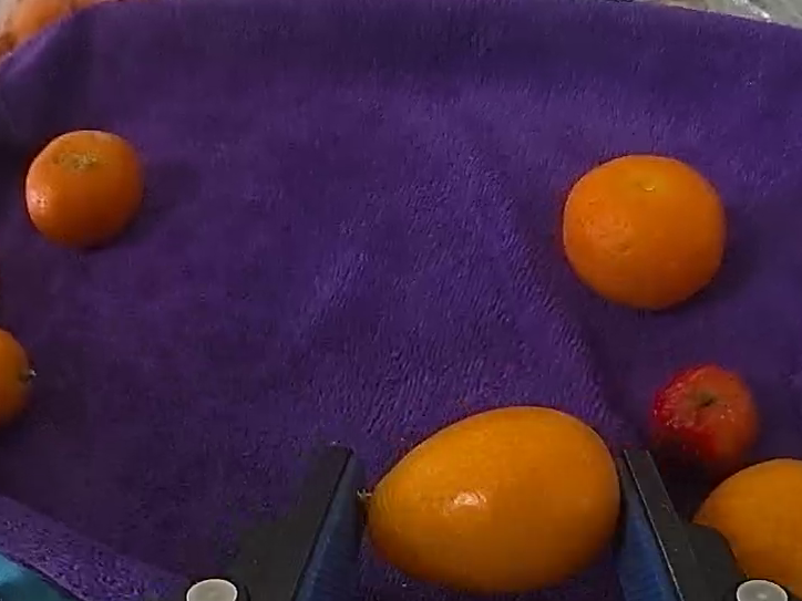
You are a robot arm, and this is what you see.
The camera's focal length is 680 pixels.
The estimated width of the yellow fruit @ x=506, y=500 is 3.9 cm.
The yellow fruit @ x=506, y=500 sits 9.7 cm from the camera.
